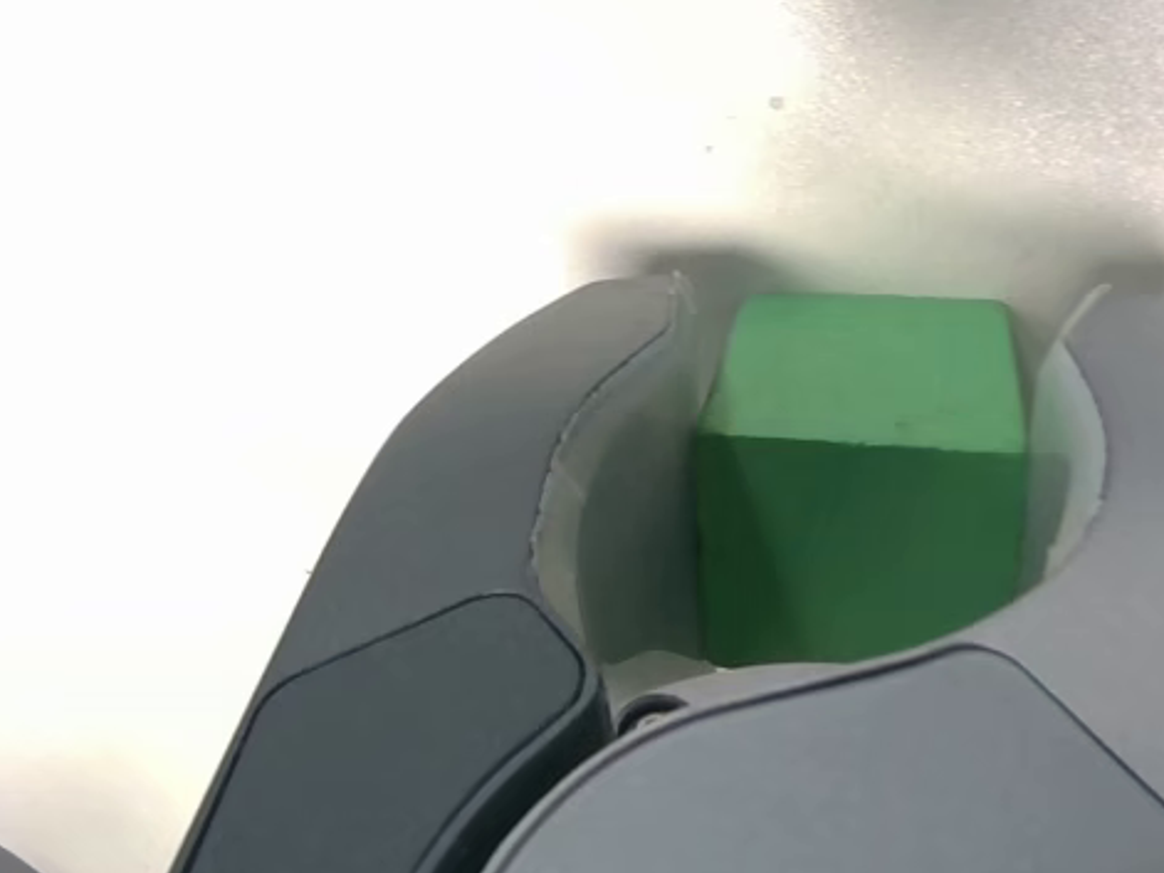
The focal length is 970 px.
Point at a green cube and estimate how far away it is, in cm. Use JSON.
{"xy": [858, 458], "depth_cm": 11.2}
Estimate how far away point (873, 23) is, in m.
0.123
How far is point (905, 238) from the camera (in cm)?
13.7
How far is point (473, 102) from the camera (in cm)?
14.1
